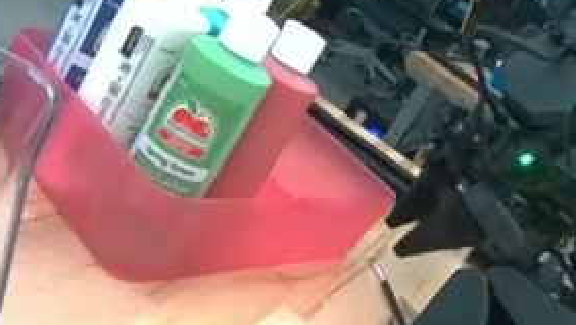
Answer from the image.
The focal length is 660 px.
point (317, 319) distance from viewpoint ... 469 millimeters
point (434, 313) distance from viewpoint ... 83 millimeters
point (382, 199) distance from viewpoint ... 570 millimeters
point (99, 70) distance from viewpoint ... 431 millimeters
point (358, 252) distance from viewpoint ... 597 millimeters
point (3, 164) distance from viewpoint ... 454 millimeters
